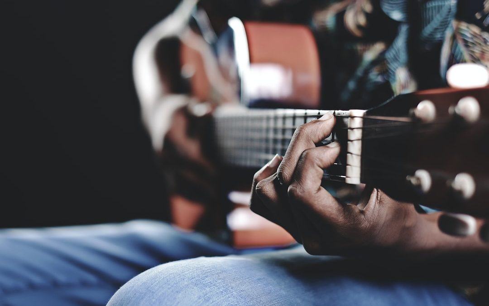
In the real world, how wide is the fretboard at (257, 133)? Tell me briefly. -> Measured across, the fretboard at (257, 133) comes to 51 millimeters.
Please report the distance between the lens and the tuning peg at (457, 224). Tell me briefly. -> The depth at the tuning peg at (457, 224) is 372 millimeters.
